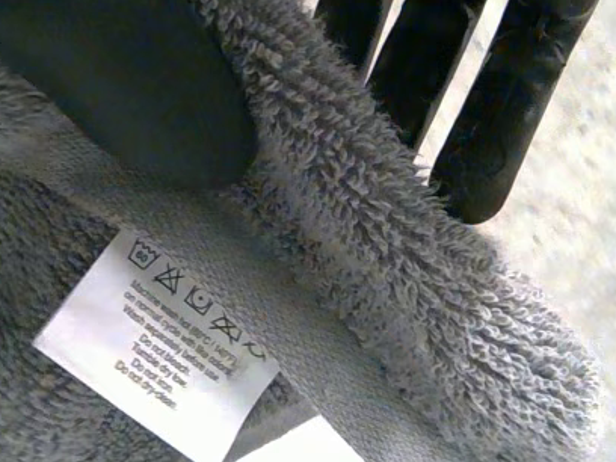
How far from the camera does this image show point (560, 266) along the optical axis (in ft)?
1.830

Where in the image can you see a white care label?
(160, 346)

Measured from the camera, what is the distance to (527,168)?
55.4cm

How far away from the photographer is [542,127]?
54.8 cm

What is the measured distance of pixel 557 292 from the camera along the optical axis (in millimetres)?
559

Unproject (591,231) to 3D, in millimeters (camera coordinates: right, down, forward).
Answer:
(257, 0, 549)

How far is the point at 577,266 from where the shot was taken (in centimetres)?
55.5

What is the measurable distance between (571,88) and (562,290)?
0.607 ft

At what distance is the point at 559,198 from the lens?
0.552m

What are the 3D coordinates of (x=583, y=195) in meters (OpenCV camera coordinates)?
(0.250, -0.033, 0.548)

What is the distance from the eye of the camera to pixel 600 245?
0.549m

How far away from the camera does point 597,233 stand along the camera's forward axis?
1.800 ft
